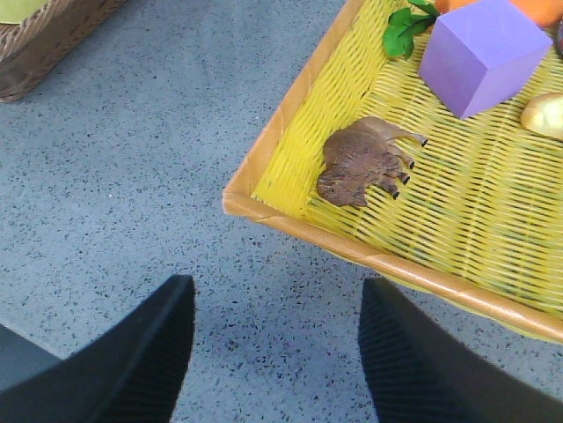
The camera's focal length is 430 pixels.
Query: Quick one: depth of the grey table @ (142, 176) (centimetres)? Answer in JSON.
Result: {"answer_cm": 32.9}
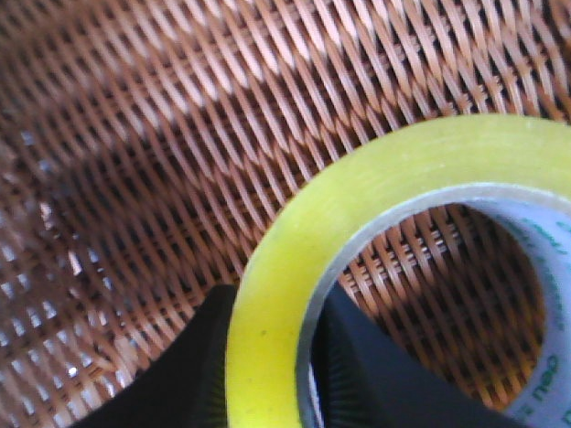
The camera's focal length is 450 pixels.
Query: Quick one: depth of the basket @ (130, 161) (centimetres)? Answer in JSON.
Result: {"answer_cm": 15.6}
